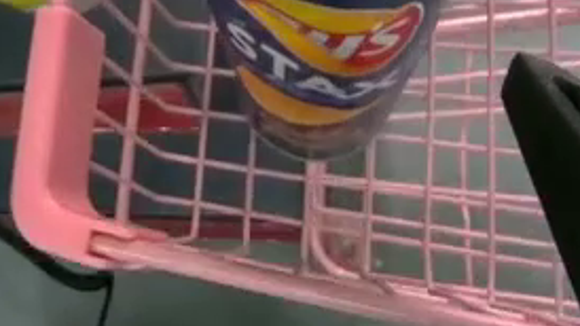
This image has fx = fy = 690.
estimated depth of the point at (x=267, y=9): 13.6 centimetres.
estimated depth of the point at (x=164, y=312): 95.5 centimetres.
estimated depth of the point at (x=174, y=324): 95.4 centimetres.
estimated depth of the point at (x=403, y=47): 16.2 centimetres.
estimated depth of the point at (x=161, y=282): 95.7 centimetres.
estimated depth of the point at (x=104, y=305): 93.6 centimetres.
